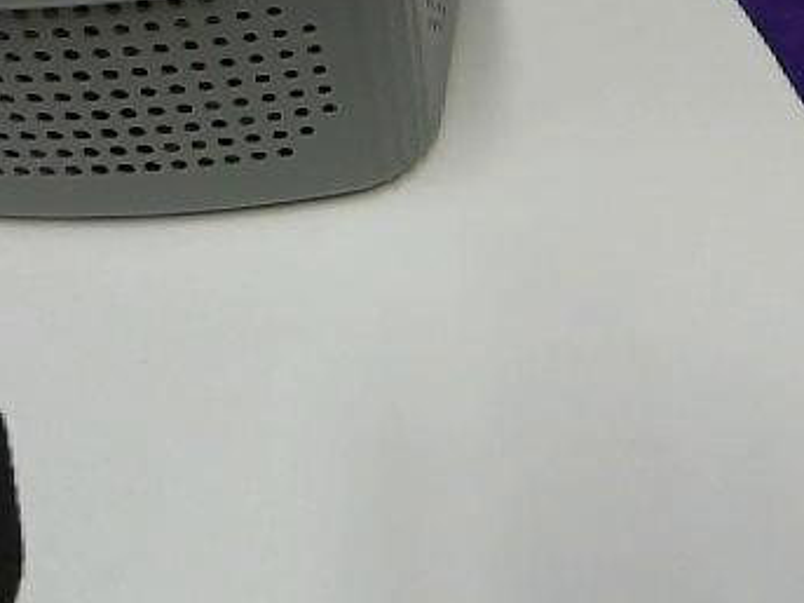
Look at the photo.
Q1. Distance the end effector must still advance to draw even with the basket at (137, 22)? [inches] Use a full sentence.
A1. To be level with the basket at (137, 22), the gripper must still advance 11in.

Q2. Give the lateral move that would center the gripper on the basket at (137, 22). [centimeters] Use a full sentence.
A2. To be in line with the basket at (137, 22), the fingertips should slide 11cm to the left.

